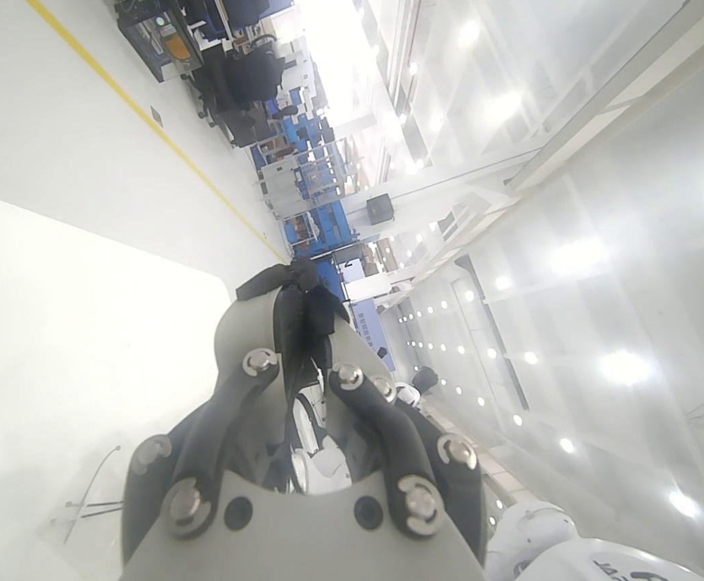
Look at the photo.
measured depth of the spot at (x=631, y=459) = 4.655 m
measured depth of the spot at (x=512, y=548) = 0.503 m
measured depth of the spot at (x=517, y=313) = 5.929 m
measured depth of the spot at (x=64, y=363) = 0.319 m
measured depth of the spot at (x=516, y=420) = 6.329 m
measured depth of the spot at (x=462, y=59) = 4.873 m
